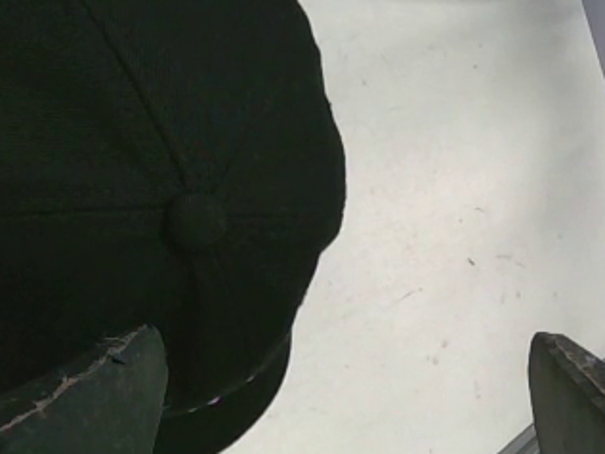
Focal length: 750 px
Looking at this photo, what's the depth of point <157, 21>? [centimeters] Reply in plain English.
From where the picture was taken, point <157, 21> is about 20.2 cm away.

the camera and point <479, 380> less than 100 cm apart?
Yes

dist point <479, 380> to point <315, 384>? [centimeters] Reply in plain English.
The Euclidean distance from point <479, 380> to point <315, 384> measures 16.5 cm.

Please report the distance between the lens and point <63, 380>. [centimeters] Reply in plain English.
Relative to the camera, point <63, 380> sits at a depth of 11.4 cm.

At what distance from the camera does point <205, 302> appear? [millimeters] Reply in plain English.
Point <205, 302> has a depth from the camera of 213 mm.

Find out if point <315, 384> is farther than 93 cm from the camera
No

